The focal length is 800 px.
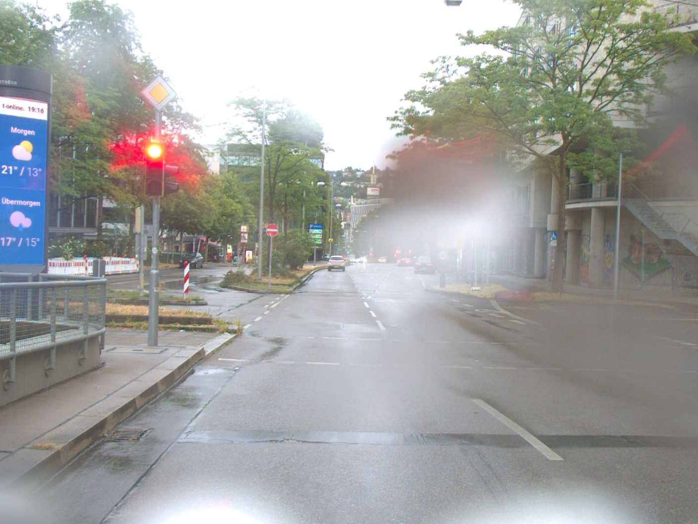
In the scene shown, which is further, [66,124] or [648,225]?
[66,124]

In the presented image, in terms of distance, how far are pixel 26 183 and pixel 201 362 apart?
23.6ft

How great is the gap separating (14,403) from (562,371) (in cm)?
775

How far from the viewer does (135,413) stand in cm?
806

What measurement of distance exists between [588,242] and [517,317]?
90.7 ft

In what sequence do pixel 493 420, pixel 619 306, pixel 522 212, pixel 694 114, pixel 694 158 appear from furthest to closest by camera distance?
pixel 522 212 > pixel 694 158 > pixel 694 114 > pixel 619 306 > pixel 493 420

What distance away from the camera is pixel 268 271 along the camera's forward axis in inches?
1909

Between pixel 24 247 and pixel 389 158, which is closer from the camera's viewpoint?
pixel 24 247

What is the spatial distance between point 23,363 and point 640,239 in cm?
4154

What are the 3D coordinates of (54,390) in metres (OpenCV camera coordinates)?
(-3.08, 1.28, 8.36)

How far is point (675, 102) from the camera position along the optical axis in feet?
138

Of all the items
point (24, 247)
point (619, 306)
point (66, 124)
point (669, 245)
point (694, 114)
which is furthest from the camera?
point (66, 124)

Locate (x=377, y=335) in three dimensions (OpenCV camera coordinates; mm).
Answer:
(621, 1520, 17288)

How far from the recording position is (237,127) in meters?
48.6

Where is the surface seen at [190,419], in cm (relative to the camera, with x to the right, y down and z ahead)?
(-157, 148, 792)

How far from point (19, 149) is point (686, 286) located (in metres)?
35.3

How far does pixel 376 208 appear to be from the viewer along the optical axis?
4178cm

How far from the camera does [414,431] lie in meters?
7.57

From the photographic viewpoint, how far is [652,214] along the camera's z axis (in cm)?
4268

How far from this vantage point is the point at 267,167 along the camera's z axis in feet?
166

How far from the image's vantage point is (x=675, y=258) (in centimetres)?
4224

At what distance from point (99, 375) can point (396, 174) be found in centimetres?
3338

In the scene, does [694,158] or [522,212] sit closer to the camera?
[694,158]
